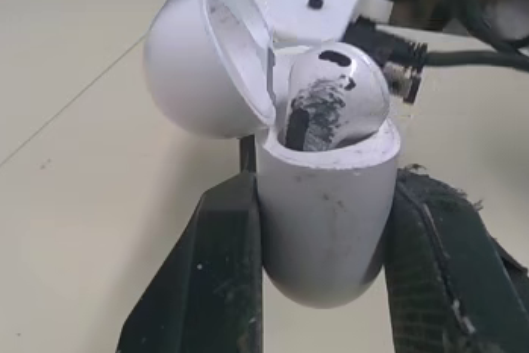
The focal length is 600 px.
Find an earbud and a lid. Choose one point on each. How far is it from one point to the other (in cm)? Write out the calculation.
Earbud: pixel (338, 105), depth ≈ 7.9 cm
Lid: pixel (206, 41), depth ≈ 8.4 cm
Gap in the image plane ≈ 2.0 cm
Depth gap = 8.4 - 7.9 = 0.5 cm
Distance = √(gap in the image plane² + depth gap²) = √(2.0² + 0.5²) = 2.1 cm
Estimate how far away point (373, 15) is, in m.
0.244
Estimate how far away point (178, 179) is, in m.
0.341
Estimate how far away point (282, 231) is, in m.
0.081
